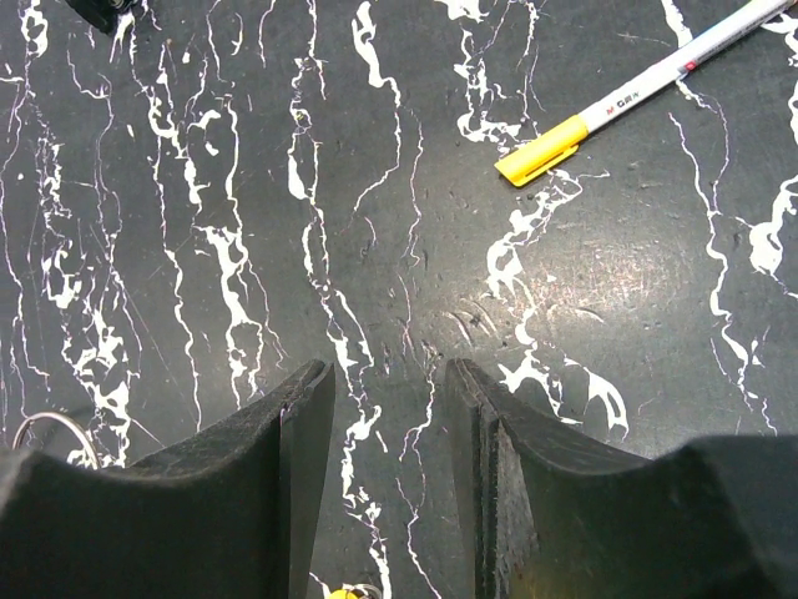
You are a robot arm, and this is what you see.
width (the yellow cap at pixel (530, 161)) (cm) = 1.4
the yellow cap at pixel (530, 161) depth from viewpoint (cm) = 22.3
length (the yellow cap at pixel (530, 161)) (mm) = 41
